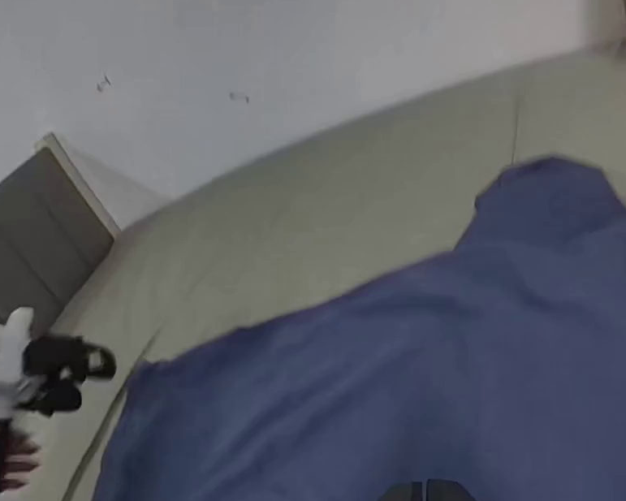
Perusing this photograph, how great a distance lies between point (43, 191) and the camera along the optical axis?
118.6 centimetres

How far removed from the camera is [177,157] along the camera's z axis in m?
1.255

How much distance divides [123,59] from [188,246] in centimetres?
59.0

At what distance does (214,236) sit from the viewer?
88.1 cm

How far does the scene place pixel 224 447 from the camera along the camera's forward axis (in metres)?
0.399

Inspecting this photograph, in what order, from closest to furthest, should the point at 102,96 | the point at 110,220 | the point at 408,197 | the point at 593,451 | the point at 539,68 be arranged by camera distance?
the point at 593,451 < the point at 408,197 < the point at 539,68 < the point at 102,96 < the point at 110,220

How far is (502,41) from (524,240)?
2.341 feet

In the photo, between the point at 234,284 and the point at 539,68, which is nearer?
the point at 234,284

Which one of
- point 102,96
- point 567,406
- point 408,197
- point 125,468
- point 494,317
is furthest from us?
point 102,96

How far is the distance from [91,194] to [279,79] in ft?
2.296

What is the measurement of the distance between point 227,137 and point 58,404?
872 millimetres

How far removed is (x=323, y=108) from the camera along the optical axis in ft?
3.606

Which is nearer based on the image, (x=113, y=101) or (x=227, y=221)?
(x=227, y=221)

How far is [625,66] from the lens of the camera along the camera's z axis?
684 mm

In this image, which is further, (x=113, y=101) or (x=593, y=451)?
(x=113, y=101)

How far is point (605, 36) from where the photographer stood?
84.0 centimetres

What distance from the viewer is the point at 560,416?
263 mm

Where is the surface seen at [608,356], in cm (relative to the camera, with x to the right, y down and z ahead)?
(21.0, 7.5, 27.6)

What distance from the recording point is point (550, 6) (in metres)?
0.840

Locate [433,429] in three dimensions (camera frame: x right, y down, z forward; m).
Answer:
(0.086, 0.132, 0.312)

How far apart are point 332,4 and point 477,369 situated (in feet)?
2.949

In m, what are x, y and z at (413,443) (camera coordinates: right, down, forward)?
(0.070, 0.141, 0.311)

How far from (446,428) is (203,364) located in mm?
312
